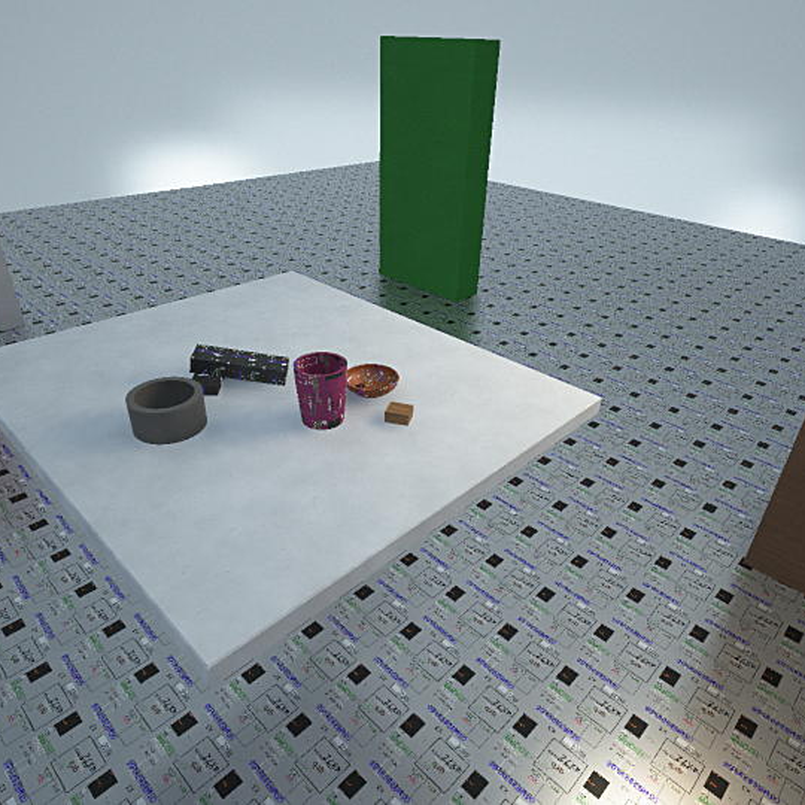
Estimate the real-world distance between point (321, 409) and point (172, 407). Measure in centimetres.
19 cm

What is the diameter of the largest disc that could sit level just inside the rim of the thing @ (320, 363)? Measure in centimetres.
6 cm

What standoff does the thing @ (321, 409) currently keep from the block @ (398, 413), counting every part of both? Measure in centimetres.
6 cm

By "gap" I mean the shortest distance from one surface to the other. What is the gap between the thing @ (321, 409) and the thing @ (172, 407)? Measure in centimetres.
12 cm

